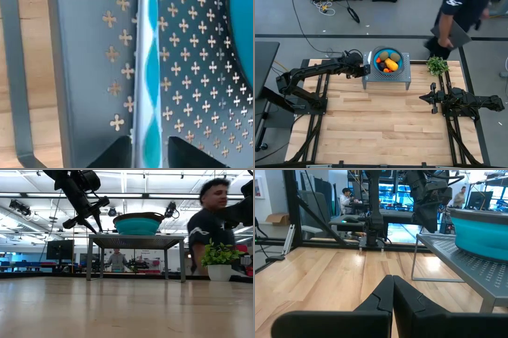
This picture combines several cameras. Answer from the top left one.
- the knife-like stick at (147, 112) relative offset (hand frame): Left: 0.1 centimeters, up: 1.4 centimeters, forward: 1.0 centimeters
